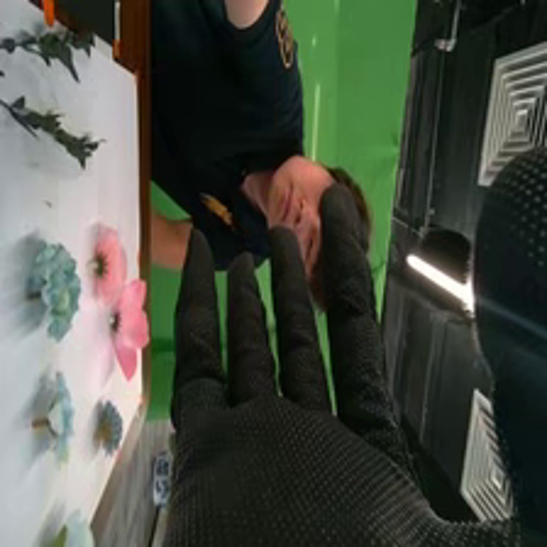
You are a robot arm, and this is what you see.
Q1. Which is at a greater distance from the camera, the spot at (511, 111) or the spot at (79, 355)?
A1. The spot at (511, 111)

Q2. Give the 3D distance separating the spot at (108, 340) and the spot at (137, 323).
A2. 1.4 inches

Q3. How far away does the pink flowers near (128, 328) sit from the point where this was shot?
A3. 13.5 inches

